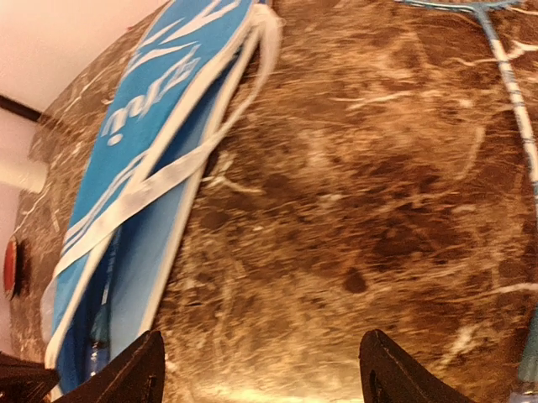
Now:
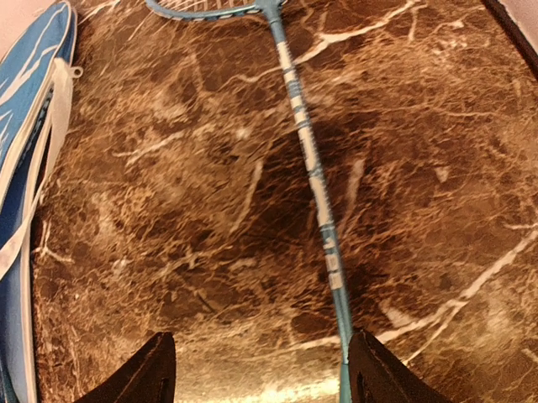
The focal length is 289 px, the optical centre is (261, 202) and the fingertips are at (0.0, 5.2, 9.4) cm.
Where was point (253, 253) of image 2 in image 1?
[474, 201]
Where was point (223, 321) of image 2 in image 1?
[439, 260]
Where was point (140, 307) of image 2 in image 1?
[349, 243]
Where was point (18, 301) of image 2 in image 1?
[167, 228]
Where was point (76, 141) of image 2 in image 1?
[278, 82]
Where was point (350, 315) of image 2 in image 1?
out of view
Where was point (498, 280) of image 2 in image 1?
out of view
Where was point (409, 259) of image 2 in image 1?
out of view
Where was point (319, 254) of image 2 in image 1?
[523, 209]
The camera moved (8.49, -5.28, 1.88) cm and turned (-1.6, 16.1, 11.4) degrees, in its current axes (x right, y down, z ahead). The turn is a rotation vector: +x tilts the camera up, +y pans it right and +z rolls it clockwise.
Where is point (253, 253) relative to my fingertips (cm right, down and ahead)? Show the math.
Same point in image 1: (474, 201)
Lens distortion: too large to triangulate
Estimated depth ≈ 15.0 cm
Right of the camera = (x − centre x) × depth ÷ focal length = (253 − 261) × 15.0 ÷ 289 = -0.4 cm
Down from the camera = (y − centre y) × depth ÷ focal length = (253 − 202) × 15.0 ÷ 289 = 2.6 cm
From the fingertips = (right, down, depth) − fingertips = (-0.4, 2.6, 15.0) − (0.0, 5.2, 9.4) = (-0.4, -2.6, 5.6) cm
Would closing now pinch that exact spot? no
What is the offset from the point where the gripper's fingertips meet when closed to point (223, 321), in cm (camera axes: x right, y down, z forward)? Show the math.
Same point in image 1: (439, 260)
Lens distortion: too large to triangulate
Estimated depth ≈ 14.9 cm
Right of the camera ≈ -2.1 cm
Down from the camera ≈ 6.6 cm
From the fingertips = (right, down, depth) − fingertips = (-2.1, 6.6, 14.9) − (0.0, 5.2, 9.4) = (-2.1, 1.4, 5.5) cm
Would closing now pinch that exact spot? no
